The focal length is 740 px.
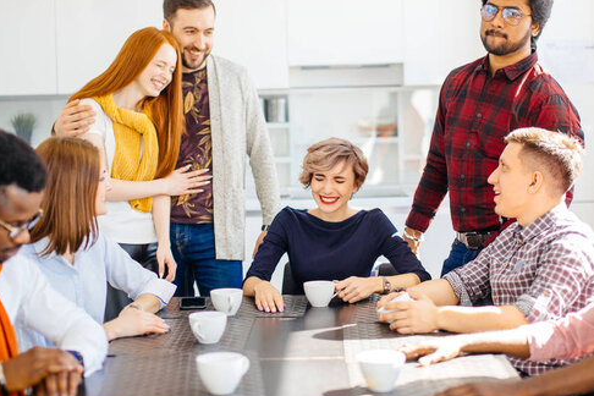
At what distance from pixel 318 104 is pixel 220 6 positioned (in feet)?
3.27

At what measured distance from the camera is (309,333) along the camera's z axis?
161cm

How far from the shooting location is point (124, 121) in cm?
226

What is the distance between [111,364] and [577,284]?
1.01 m

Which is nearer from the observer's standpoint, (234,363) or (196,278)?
(234,363)

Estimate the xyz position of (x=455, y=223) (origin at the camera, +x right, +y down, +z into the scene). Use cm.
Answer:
(53, 8, 247)

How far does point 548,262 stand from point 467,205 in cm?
75

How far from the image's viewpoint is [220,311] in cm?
179

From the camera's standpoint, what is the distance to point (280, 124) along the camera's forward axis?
468cm

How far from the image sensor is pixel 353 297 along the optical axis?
6.25ft

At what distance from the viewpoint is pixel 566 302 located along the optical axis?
162cm

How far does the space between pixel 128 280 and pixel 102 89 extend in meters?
0.68

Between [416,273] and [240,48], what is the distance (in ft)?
7.93

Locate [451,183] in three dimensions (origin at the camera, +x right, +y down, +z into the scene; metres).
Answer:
(0.52, -0.05, 2.47)

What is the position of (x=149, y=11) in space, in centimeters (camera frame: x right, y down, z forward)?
(-84, -106, 421)

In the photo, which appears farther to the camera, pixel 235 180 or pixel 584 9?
pixel 584 9

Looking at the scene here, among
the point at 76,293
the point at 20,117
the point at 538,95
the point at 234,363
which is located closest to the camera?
the point at 234,363

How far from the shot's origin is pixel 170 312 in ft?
6.06

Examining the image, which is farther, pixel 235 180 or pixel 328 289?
pixel 235 180

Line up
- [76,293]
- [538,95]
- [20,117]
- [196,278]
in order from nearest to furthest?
[76,293], [538,95], [196,278], [20,117]

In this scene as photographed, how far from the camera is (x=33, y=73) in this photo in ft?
14.1

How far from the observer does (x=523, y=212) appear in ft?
5.95

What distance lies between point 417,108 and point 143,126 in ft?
9.07
